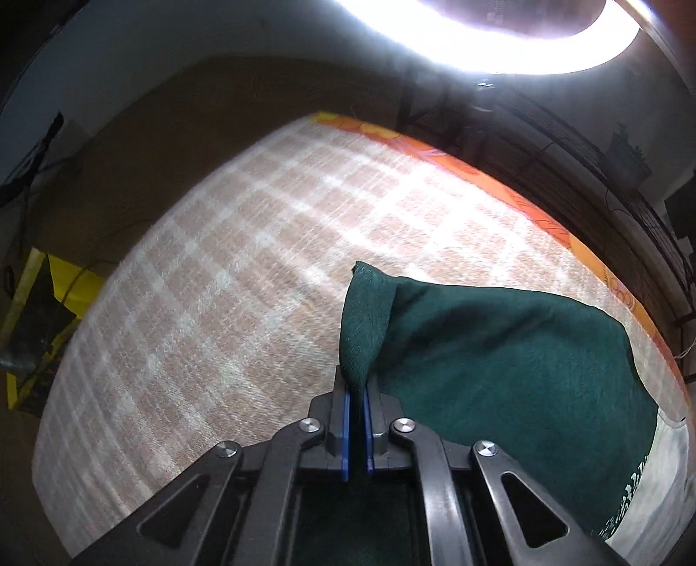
(1) The point at (551,136) and the point at (249,276): which one is nearer to the camera?
Solution: The point at (249,276).
(2) Where along the depth axis is the point at (258,254), counting from the camera?
Solution: 17.2 centimetres.
(3) The point at (514,236) or the point at (478,288): which one is nearer the camera?
Solution: The point at (478,288).
(4) Give me the direct distance from the point at (551,136) to the point at (478,288).
Solution: 67.0 centimetres.
(5) What's the camera depth reading for the point at (477,108)?
Solution: 18.8 centimetres.
